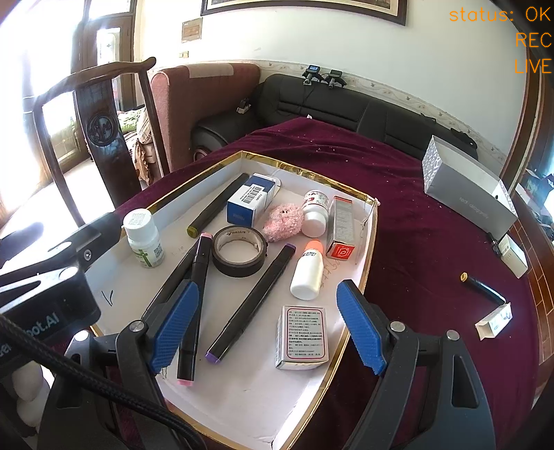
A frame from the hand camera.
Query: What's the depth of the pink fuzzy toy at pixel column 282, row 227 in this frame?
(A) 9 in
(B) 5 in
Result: A
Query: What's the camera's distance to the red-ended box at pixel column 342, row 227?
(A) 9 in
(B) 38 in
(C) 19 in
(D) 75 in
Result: A
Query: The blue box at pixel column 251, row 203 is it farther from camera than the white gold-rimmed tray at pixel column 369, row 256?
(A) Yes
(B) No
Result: A
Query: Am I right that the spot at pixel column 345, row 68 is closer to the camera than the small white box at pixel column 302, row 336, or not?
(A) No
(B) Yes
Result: A
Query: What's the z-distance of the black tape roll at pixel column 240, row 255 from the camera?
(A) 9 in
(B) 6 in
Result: A
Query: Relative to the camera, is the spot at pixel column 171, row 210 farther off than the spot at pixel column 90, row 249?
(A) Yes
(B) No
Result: A
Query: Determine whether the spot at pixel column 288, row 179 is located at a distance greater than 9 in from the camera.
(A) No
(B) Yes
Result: B
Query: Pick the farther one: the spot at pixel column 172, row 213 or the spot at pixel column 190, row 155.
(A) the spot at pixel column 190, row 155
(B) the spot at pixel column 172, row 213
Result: A
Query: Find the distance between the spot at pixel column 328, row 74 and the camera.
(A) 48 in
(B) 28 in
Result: A
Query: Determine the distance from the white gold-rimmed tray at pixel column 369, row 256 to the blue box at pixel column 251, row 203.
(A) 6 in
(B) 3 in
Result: A
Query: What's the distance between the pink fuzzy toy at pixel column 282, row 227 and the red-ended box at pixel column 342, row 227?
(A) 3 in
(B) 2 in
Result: A
